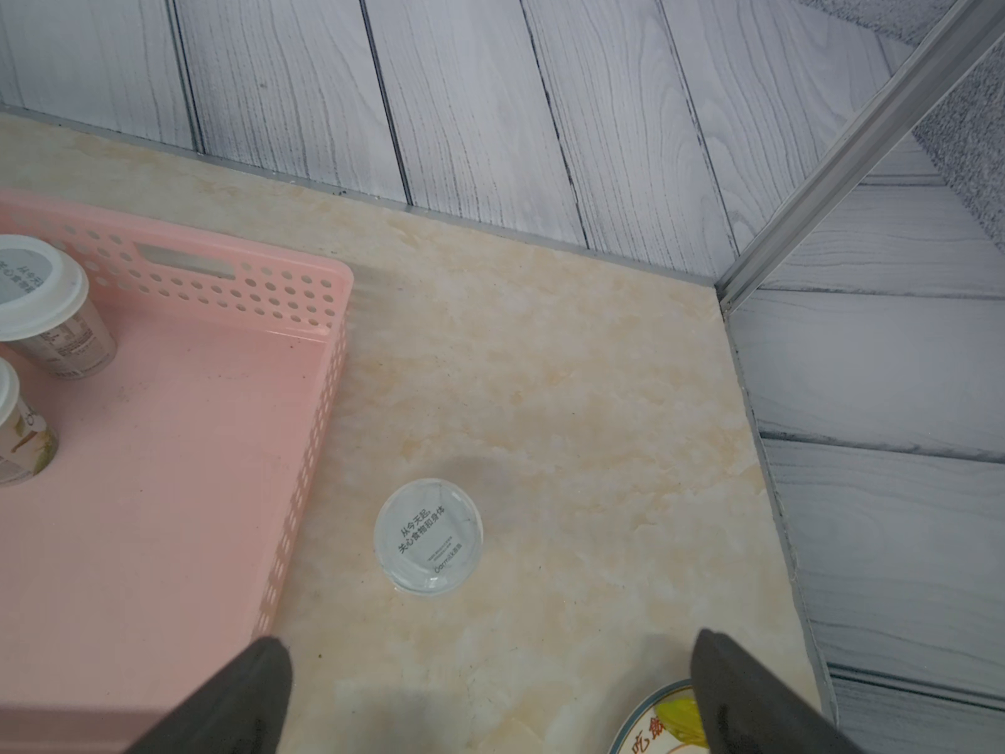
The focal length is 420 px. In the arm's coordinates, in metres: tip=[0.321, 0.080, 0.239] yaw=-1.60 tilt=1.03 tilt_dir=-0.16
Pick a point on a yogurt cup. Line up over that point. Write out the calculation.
Yogurt cup: pixel (9, 289)
Going straight down, the gripper lands at: (424, 664)
Error right in the picture ≈ -0.286 m
Error up in the picture ≈ 0.187 m
Picture right, in the arm's axes = (cos(yaw), sin(yaw)) = (cos(-1.60), sin(-1.60)) = (-0.029, -1.000)
Picture up, in the arm's axes = (-sin(yaw), cos(yaw)) = (1.000, -0.029)
Move = error right · picture right + error up · picture up = -0.286 · (-0.029, -1.000) + 0.187 · (1.000, -0.029) = (0.195, 0.281) m
Target = tip + move = (0.321, 0.080) + (0.195, 0.281) = (0.516, 0.361) m
Distance to move = √(0.195² + 0.281²) = 0.342 m
Lined up before the move (within 0.02 m)? 0.342 ≥ 0.02, so no
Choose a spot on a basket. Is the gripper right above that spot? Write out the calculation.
Basket: pixel (89, 585)
Going straight down, the gripper lands at: (424, 664)
Error right in the picture ≈ -0.212 m
Error up in the picture ≈ 0.037 m
Picture right, in the arm's axes = (cos(yaw), sin(yaw)) = (cos(-1.60), sin(-1.60)) = (-0.029, -1.000)
Picture up, in the arm's axes = (-sin(yaw), cos(yaw)) = (1.000, -0.029)
Move = error right · picture right + error up · picture up = -0.212 · (-0.029, -1.000) + 0.037 · (1.000, -0.029) = (0.043, 0.211) m
Target = tip + move = (0.321, 0.080) + (0.043, 0.211) = (0.364, 0.291) m
Distance to move = √(0.043² + 0.211²) = 0.215 m
Lined up (within 0.02 m)? 0.215 ≥ 0.02, so no
